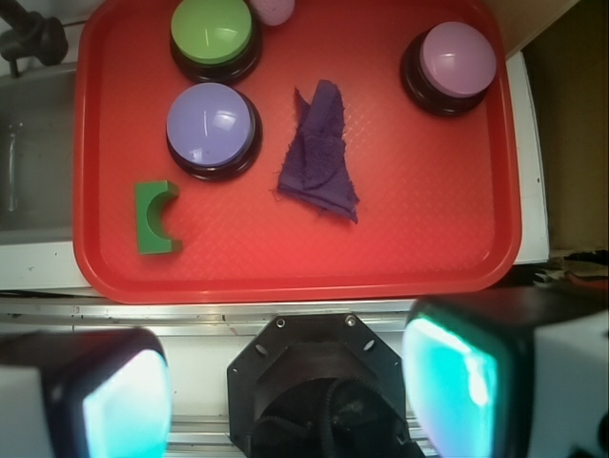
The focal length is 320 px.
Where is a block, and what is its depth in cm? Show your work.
Position in the image: (156, 217)
Opposite edges: (155, 182), (159, 253)
Apparent size = sqrt((159 - 155)^2 + (253 - 182)^2) = 71 px
Actual size ≈ 5.8 cm
Distance = focal length * actual size / apparent size = 320 * 5.8 / 71 = 26.1 cm
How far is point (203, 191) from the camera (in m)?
0.284
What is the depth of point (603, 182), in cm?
25.2
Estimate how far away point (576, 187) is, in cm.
28.1
